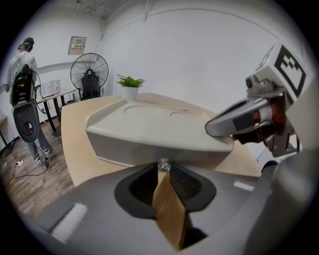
closest between the spot at (168, 123) and the spot at (156, 99) ... the spot at (168, 123)
the spot at (204, 119) / the spot at (122, 85) distance ... 448 mm
the spot at (204, 119) depth estimate ... 176 mm
